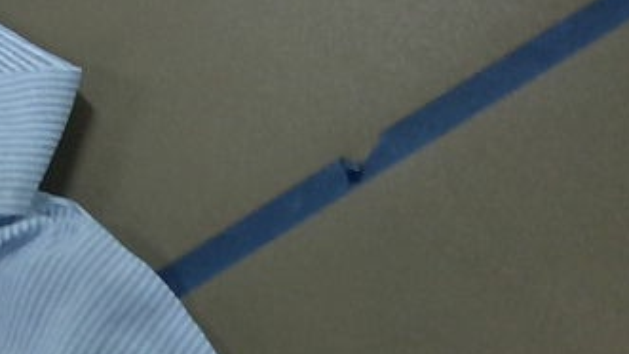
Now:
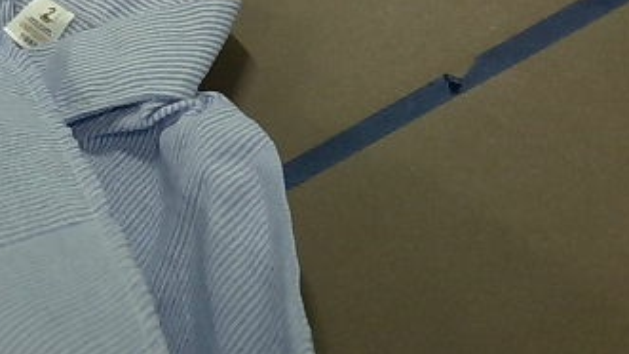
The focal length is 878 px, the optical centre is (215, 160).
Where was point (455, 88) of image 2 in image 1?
[354, 176]
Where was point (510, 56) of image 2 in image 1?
[424, 131]
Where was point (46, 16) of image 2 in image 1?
out of view
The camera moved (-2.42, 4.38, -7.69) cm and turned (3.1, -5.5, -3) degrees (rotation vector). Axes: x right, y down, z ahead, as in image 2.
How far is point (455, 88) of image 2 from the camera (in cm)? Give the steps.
Match in image 1: (354, 176)
Lens distortion: small
Corrected for the turn = (354, 176) rotated by (-3.1, 5.5, 3) degrees = (440, 234)
Shift in y = 234 - 88 = 146 px
Pixels from centre = 234 - 160 = 74 px
Depth = (focal length * move down - pixels from centre * move ahead) / shift = (878 * 4.38 - 74 * (-7.69)) / 146 = (3845.64 - (-569.06)) / 146 = 4414.7 / 146 = 30.2 cm
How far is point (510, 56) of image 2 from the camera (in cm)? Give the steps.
Match in image 1: (424, 131)
Lens distortion: small
Corrected for the turn = (424, 131) rotated by (-3.1, 5.5, 3) degrees = (515, 192)
Shift in y = 192 - 56 = 136 px
Pixels from centre = 192 - 160 = 32 px
Depth = (focal length * move down - pixels from centre * move ahead) / shift = (878 * 4.38 - 32 * (-7.69)) / 136 = (3845.64 - (-246.08)) / 136 = 4091.72 / 136 = 30.1 cm
